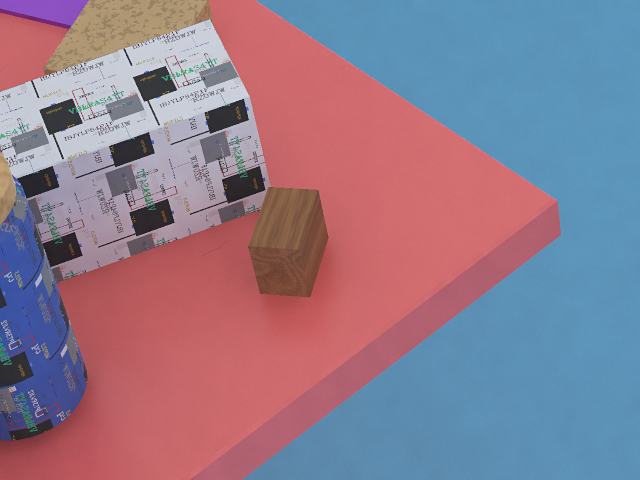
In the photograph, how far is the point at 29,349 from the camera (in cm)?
100.5

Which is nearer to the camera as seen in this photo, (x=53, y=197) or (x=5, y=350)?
(x=5, y=350)

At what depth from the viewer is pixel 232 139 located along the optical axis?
1.09 meters

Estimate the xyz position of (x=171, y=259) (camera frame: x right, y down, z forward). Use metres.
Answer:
(-0.078, 0.010, 1.121)

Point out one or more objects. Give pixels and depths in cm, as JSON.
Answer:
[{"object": "block", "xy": [288, 241], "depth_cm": 106.6}]

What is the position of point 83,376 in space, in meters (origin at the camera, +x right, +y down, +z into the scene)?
(-0.117, 0.068, 1.055)

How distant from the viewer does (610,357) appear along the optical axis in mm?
1837

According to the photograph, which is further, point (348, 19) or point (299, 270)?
point (348, 19)

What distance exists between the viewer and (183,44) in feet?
3.66

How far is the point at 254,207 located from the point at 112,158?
93 mm

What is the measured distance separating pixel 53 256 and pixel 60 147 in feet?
0.21

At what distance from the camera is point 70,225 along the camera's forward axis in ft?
3.60

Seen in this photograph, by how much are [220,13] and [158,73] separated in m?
0.16

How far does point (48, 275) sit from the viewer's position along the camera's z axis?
3.294 ft

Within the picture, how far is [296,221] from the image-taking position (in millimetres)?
1075

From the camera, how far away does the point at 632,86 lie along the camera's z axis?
2067 mm

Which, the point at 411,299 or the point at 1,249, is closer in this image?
the point at 1,249

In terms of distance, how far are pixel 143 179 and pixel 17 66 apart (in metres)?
0.19
